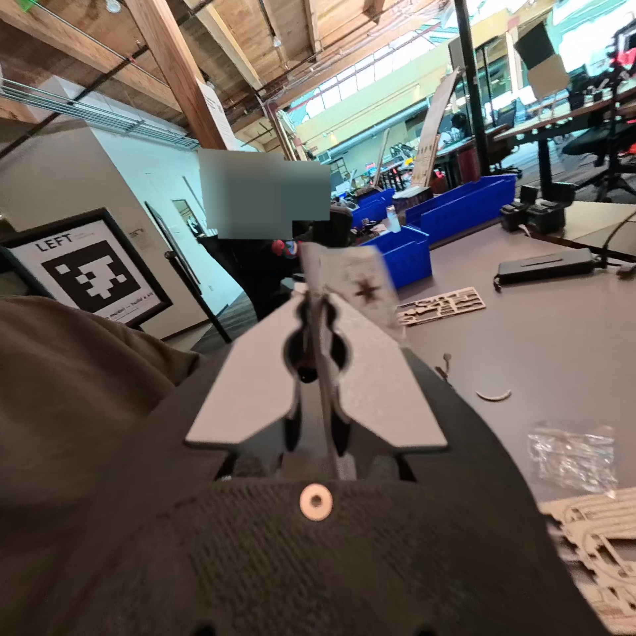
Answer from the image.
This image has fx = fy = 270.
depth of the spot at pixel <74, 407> Approximately 0.285 meters
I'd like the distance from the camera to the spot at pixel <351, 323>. Approximately 0.107 meters
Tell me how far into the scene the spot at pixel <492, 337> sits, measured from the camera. Approximately 0.404 meters
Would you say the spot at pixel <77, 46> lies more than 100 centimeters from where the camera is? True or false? True
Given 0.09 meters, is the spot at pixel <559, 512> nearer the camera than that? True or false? False
